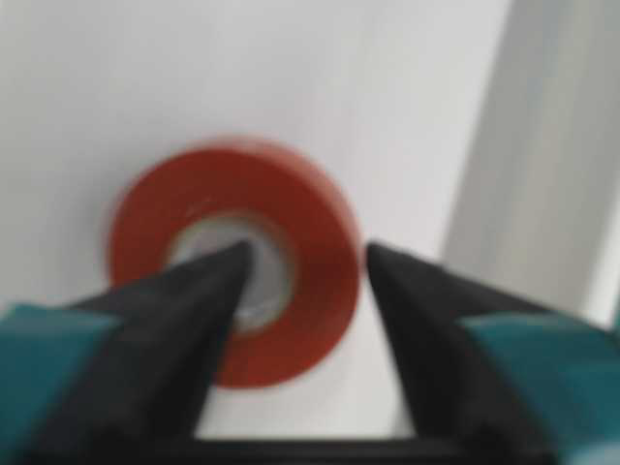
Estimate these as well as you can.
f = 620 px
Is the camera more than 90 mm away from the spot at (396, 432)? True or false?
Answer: true
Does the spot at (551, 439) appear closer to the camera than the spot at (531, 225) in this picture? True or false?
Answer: true
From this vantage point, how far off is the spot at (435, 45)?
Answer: Somewhere near 198 mm.
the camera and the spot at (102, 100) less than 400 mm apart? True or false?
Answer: true
